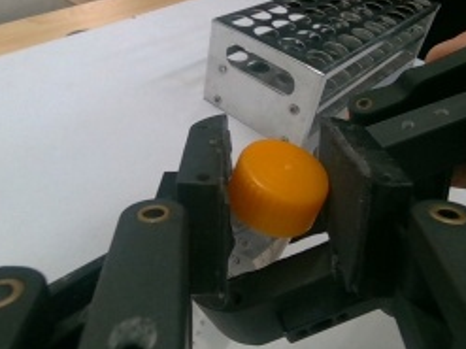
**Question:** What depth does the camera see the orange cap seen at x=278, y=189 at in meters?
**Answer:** 0.093 meters

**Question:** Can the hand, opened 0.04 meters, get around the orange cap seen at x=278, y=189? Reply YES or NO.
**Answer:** YES

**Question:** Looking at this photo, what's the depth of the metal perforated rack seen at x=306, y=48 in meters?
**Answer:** 0.298 meters

